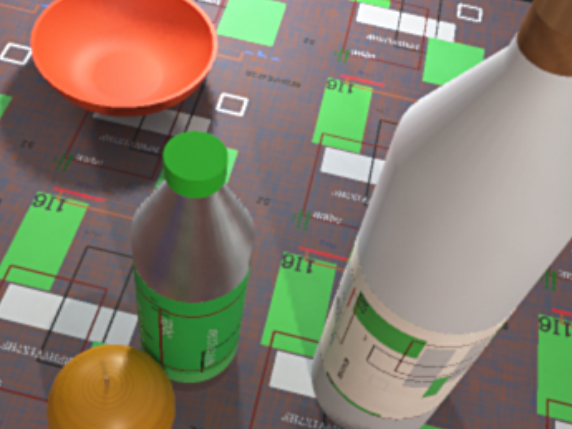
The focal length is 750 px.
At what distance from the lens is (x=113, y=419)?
15.91 inches

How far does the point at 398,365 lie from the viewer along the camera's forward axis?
0.395m

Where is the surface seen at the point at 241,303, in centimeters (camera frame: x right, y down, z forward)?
(-2.6, 5.2, 43.0)

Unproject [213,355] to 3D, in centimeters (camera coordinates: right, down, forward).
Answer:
(-4.5, 8.6, 45.2)

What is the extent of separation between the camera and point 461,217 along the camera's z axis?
11.69 inches

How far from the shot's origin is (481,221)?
295mm

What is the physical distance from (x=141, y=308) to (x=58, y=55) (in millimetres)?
300

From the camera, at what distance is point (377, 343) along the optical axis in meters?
0.391

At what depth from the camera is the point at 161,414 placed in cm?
42.1

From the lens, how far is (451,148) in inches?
11.58

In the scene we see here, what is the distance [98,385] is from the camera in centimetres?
41.1
